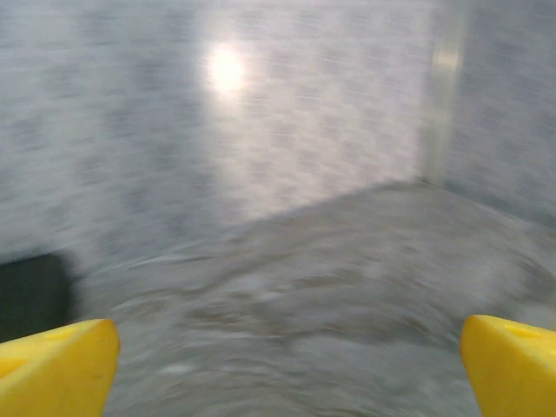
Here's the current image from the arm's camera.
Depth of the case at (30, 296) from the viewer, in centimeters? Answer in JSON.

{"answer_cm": 40.5}

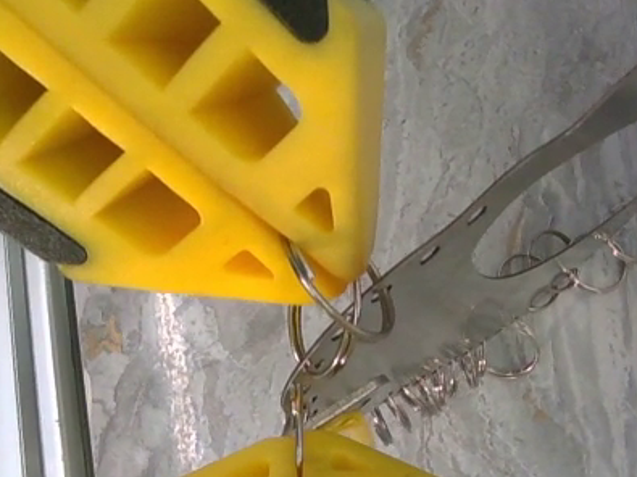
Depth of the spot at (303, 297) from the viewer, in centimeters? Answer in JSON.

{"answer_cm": 8.7}

